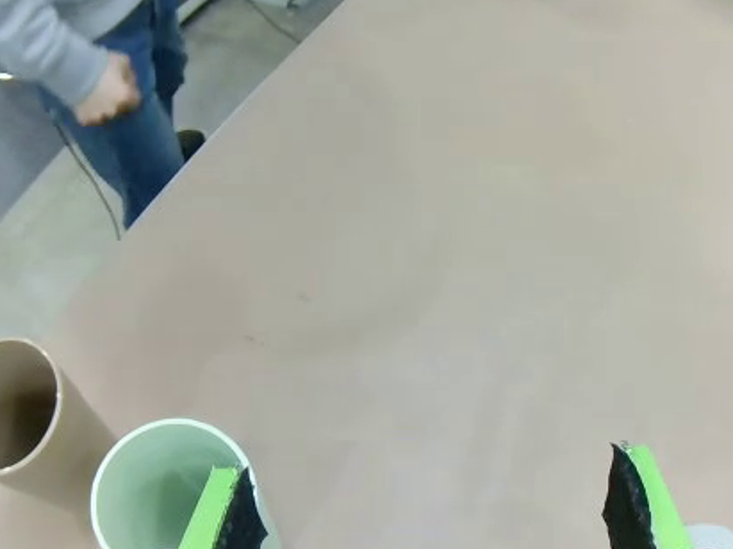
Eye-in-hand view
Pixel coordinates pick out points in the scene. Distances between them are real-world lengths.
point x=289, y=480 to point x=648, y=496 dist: 38.4 cm
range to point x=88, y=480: 38.0 cm
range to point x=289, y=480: 46.3 cm
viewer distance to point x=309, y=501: 45.4 cm
